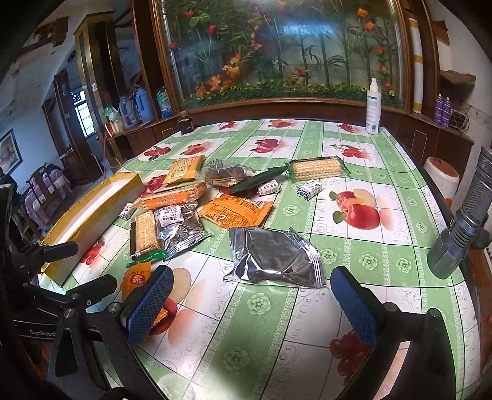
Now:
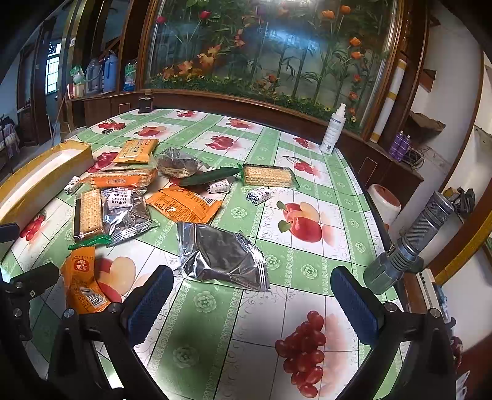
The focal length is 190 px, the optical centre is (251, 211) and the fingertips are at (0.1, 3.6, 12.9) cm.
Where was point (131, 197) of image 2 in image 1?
[180, 212]
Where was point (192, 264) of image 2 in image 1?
[244, 267]
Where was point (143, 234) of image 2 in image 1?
[198, 244]
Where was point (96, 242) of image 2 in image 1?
[152, 257]
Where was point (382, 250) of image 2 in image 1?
[444, 227]
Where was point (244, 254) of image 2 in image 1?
[296, 251]
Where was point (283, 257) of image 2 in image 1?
[340, 249]
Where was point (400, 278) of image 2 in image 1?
[464, 257]
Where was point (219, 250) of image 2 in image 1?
[270, 250]
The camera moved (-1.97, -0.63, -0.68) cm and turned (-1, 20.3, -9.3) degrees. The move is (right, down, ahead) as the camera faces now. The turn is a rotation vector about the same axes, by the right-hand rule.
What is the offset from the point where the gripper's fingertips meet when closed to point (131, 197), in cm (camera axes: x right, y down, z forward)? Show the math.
Match in image 1: (180, 212)
Lens distortion: too large to triangulate
Estimated depth: about 18.8 cm
Right of the camera: about -13.9 cm
Down from the camera: about -1.7 cm
Offset = (right, down, depth) - fingertips = (-13.9, -1.7, 18.8) - (0.1, 3.6, 12.9) = (-14.0, -5.3, 5.9) cm
Is that point where the fingertips would close? no
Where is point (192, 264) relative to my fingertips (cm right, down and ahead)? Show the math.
Match in image 1: (244, 267)
Lens distortion: too large to triangulate
Estimated depth: about 16.6 cm
Right of the camera: about -5.4 cm
Down from the camera: about 4.9 cm
Offset = (right, down, depth) - fingertips = (-5.4, 4.9, 16.6) - (0.1, 3.6, 12.9) = (-5.5, 1.3, 3.7) cm
Is that point where the fingertips would close? no
